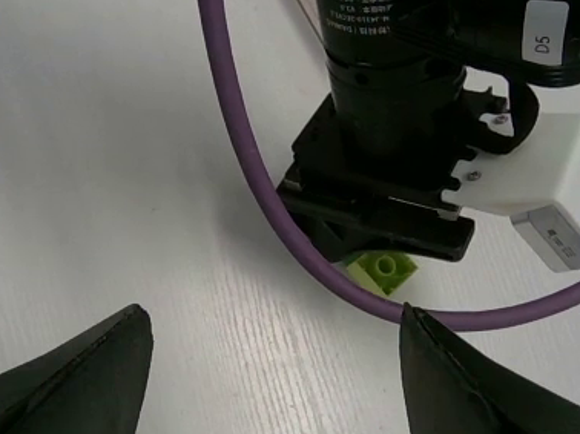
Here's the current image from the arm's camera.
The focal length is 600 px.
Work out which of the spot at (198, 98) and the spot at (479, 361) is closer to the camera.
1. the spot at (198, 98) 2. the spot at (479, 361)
2
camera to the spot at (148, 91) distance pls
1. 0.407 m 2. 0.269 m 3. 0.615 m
1
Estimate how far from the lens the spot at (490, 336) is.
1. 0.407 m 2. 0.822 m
1
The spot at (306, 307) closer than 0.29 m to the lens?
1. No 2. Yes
1
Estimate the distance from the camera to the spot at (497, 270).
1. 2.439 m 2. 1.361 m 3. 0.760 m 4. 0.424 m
4
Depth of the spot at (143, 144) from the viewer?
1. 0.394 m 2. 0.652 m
1
